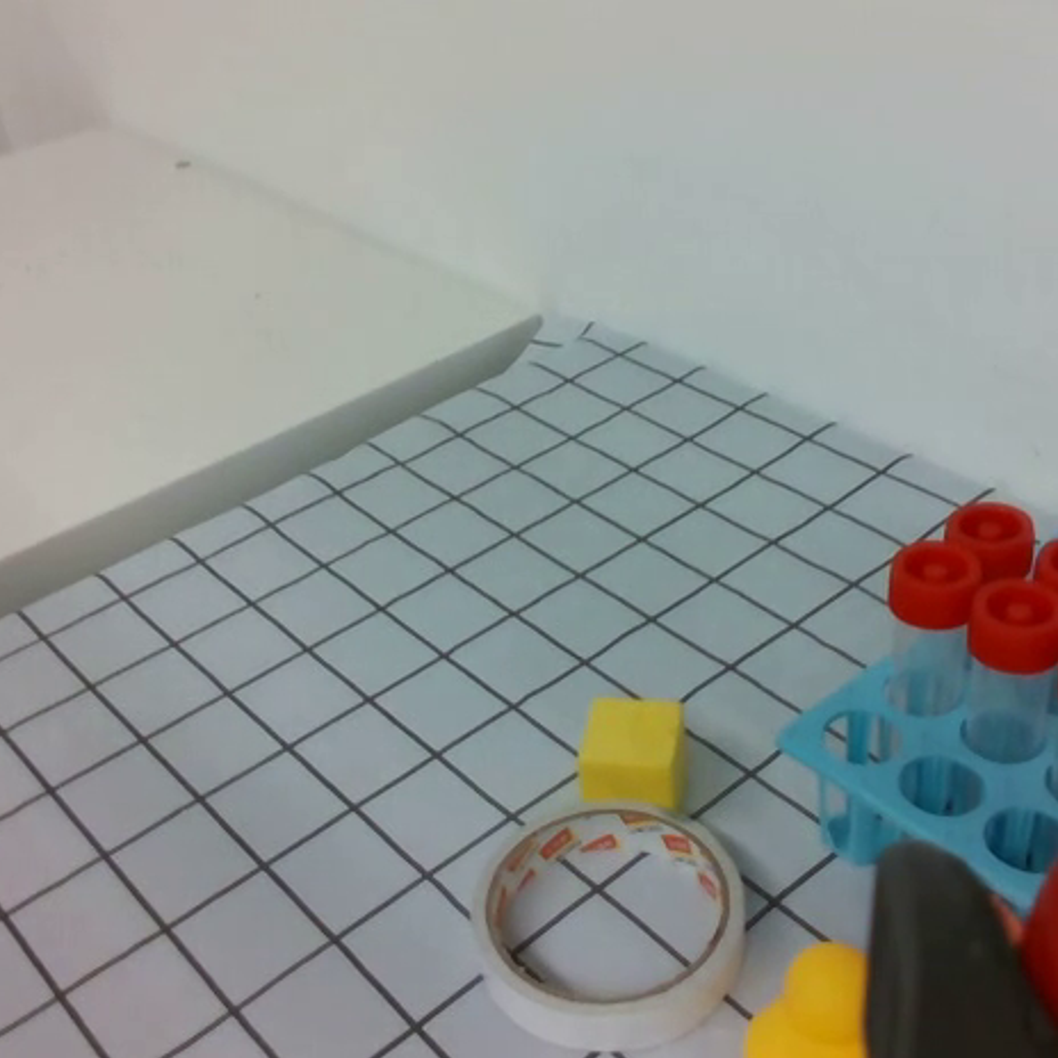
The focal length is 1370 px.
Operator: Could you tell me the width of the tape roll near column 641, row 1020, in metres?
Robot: 0.090 metres
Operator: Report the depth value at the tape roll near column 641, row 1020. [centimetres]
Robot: 44.1 centimetres
